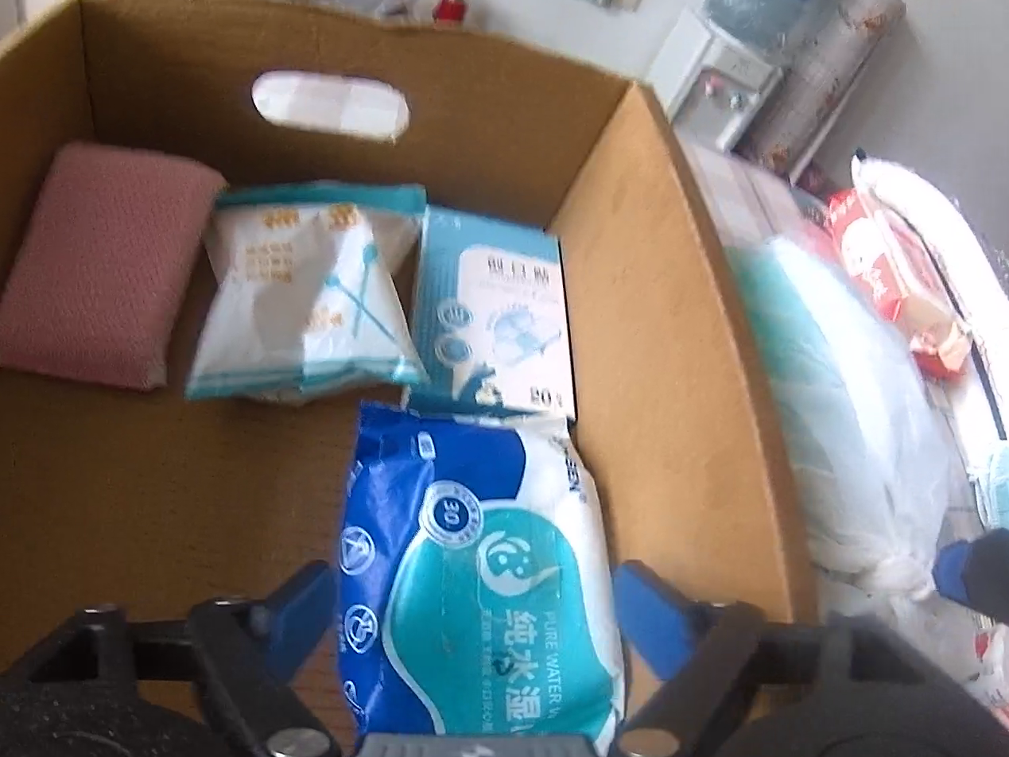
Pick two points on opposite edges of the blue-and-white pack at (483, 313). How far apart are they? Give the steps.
True span: about 6.8 cm
Edge pixels: (414, 308), (566, 321)
Apparent span = sqrt((566 - 414)^2 + (321 - 308)^2) = 153 px
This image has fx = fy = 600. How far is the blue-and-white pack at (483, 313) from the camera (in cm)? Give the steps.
Distance from the camera = focal length * true span / apparent span = 600 * 6.8 / 153 = 26.7 cm
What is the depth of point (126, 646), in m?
0.077
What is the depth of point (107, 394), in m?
0.203
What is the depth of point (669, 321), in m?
0.191
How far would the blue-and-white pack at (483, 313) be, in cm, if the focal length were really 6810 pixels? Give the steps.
Distance from the camera = focal length * true span / apparent span = 6810 * 6.8 / 153 = 302.7 cm
